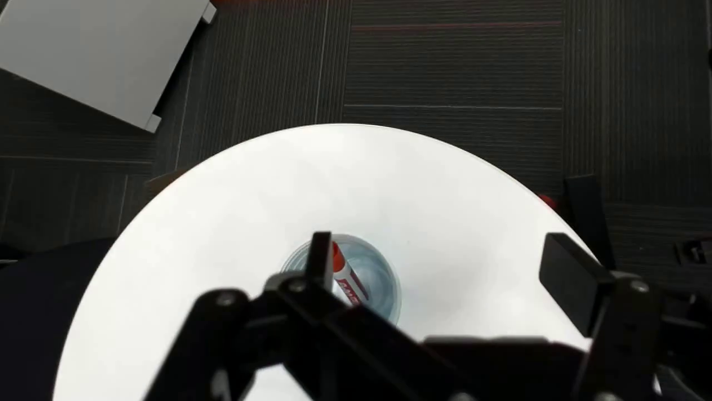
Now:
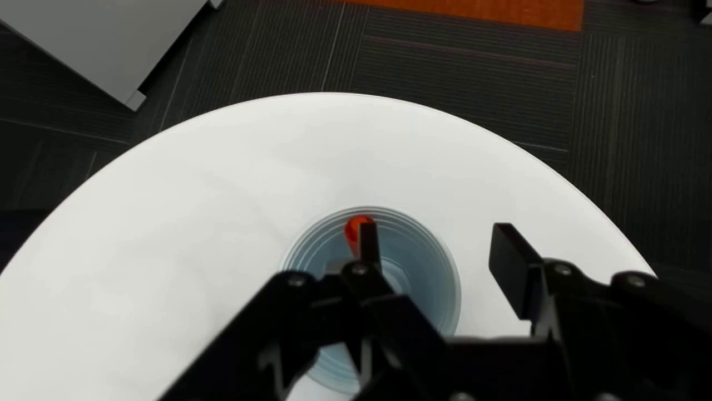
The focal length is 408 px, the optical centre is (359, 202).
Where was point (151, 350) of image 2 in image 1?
hidden
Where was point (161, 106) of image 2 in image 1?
[176, 124]
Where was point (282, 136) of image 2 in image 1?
[275, 167]
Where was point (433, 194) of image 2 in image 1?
[401, 199]
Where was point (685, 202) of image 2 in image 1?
[683, 141]
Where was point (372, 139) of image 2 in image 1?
[347, 160]
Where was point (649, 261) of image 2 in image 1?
[652, 203]
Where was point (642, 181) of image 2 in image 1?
[638, 126]
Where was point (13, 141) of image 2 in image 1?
[54, 176]
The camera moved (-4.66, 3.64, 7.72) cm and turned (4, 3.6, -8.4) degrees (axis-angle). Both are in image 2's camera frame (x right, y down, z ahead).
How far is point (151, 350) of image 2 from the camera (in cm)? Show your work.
Same point in image 1: hidden, so can't triangulate
Depth ≈ 32.7 cm
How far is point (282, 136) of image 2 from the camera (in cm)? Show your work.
Same point in image 1: (275, 167)
Lens distortion: small
Corrected for the turn = (275, 167) rotated by (-4, -3.6, 8.4) degrees = (252, 181)
Parallax in y = 181 - 136 = 45 px
Pixels from centre = 181 - 202 = -21 px
Depth = (focal length · move down - pixels from centre · move ahead) / parallax = (408 · 3.64 - (-21) · 7.72) / 45 = (1485.12 - (-162.12)) / 45 = 1647.24 / 45 = 36.6 cm
